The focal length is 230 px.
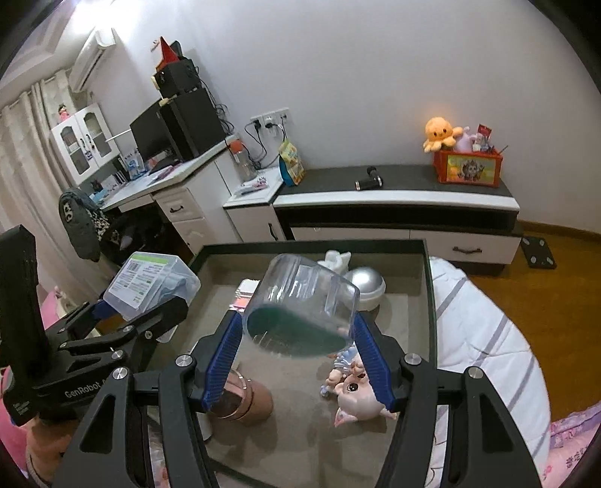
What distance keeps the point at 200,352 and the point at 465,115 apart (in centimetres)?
128.4

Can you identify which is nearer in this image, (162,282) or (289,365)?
(162,282)

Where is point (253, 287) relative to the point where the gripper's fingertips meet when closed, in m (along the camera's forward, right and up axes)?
(0.122, -0.048, 0.003)

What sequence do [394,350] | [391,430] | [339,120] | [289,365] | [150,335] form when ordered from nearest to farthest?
1. [394,350]
2. [150,335]
3. [391,430]
4. [289,365]
5. [339,120]

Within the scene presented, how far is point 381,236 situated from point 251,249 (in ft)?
2.741

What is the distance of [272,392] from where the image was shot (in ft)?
0.618

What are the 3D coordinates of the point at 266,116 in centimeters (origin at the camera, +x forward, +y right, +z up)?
(110.0, -16.1, 77.9)

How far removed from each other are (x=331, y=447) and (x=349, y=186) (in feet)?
3.363

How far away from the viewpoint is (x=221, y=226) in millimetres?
1192

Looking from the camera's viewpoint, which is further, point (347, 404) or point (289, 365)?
point (289, 365)

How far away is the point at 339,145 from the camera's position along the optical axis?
1.113m

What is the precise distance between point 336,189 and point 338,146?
0.298m

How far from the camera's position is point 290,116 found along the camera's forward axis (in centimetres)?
107.3

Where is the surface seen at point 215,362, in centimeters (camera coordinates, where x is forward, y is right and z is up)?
(7.5, -2.9, -3.8)

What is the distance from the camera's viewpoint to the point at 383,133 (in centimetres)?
98.0

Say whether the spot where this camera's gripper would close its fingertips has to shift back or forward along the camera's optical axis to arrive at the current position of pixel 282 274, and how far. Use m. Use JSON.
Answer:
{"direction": "back", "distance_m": 0.031}

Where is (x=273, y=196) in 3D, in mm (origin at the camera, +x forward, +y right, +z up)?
(1102, -109, 296)

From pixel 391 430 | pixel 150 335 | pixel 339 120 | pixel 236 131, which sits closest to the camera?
pixel 150 335

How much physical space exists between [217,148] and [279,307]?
1255 millimetres

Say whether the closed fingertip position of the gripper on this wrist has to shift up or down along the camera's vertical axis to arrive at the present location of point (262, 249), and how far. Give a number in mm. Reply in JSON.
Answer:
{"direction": "up", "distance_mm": 46}

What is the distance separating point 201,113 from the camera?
3.291 ft

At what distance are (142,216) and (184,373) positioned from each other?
6.547 feet

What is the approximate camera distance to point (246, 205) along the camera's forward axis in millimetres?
1125

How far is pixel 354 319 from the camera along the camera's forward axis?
3.95 inches

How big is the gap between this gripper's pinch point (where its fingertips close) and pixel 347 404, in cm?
7.6

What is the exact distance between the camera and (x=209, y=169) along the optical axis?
42.32 inches

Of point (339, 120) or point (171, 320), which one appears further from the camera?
point (339, 120)
